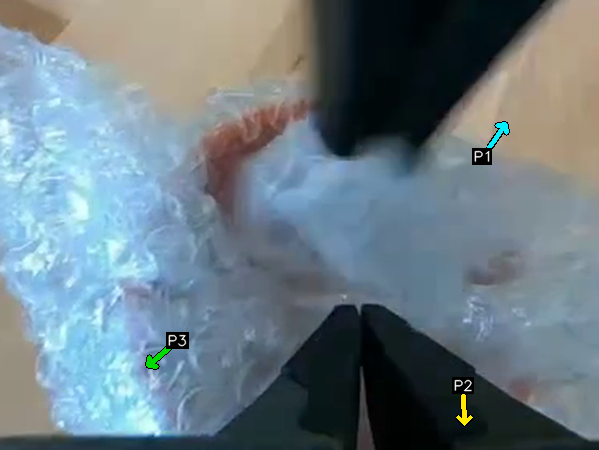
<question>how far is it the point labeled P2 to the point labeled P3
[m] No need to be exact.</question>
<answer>0.07 m</answer>
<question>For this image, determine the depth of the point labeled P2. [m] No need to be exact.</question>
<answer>0.06 m</answer>
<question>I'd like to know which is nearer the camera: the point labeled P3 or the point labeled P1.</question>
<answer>The point labeled P3</answer>
